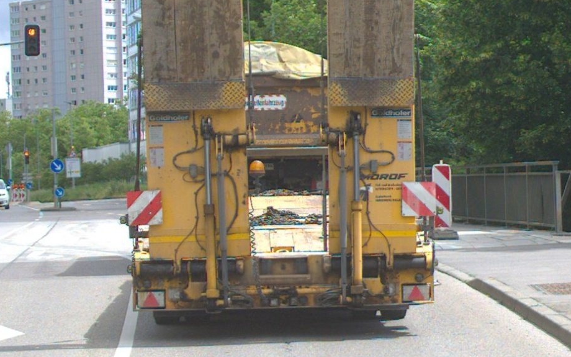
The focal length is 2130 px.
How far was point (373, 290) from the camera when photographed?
17217 millimetres

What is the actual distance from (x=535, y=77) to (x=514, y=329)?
23084 mm

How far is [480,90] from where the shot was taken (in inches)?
1601

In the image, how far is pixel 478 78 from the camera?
4106 cm

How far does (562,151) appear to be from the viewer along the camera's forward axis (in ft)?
133

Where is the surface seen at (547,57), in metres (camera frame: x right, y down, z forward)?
(4.89, -2.25, 39.62)

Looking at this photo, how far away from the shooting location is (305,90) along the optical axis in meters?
28.4

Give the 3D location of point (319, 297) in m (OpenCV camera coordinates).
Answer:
(0.28, 0.97, 17.42)

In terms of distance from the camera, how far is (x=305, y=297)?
1750 cm

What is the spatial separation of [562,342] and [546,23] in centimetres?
2431

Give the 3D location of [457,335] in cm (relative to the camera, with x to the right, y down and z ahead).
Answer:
(145, 131, 1787)

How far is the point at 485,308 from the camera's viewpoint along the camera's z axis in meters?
20.9

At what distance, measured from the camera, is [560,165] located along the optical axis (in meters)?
41.0

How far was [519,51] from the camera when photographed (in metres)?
41.8

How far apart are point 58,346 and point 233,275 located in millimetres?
1720

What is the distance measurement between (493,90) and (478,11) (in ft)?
8.03

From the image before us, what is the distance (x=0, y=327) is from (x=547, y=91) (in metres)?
21.7
